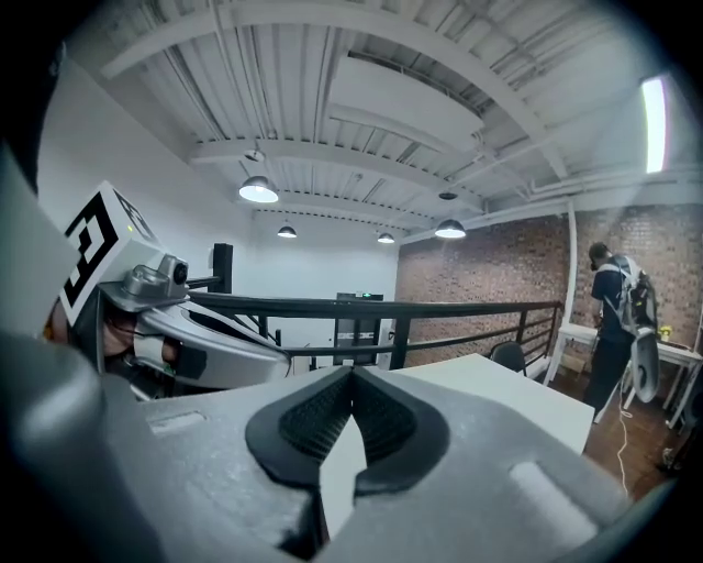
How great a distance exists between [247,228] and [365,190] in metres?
3.849

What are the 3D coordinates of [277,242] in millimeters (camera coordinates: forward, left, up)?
(5389, 2670, 1416)

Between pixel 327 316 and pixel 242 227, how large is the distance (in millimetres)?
5132

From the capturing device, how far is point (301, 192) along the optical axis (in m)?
3.801

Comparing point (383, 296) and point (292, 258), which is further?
point (383, 296)

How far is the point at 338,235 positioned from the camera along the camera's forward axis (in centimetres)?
588.6

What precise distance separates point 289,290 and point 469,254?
5582mm

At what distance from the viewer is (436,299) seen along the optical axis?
445.1cm

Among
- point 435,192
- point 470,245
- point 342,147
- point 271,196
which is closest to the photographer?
point 271,196

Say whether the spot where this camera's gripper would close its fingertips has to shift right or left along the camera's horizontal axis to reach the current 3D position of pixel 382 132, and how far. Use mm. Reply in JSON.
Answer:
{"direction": "right", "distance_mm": 389}

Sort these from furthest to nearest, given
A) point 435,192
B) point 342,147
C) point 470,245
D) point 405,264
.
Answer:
point 405,264 > point 470,245 > point 435,192 > point 342,147

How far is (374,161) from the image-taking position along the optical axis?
223.5 cm

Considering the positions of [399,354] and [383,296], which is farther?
[383,296]

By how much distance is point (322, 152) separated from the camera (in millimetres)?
2046

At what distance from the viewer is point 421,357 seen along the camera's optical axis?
15.810 ft

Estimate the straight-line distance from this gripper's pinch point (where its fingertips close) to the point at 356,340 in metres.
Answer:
6.923

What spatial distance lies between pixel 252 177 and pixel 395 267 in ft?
19.135

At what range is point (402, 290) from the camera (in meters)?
6.272

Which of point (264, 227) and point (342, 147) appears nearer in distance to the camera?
point (342, 147)

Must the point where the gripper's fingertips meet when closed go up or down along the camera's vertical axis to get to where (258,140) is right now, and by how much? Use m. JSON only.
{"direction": "up", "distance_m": 2.174}

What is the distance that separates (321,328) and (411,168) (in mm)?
5456

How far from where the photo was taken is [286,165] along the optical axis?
261.2 cm

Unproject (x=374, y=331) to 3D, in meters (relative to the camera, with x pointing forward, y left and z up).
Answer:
(6.974, -0.870, -2.099)

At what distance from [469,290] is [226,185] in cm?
617.3

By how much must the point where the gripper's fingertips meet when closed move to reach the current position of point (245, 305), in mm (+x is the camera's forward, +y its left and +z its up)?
(479, 423, -35)

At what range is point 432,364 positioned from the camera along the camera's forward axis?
24.62 inches

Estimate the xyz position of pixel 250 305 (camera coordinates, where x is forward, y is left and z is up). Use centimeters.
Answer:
(59.2, 40.8, -8.8)
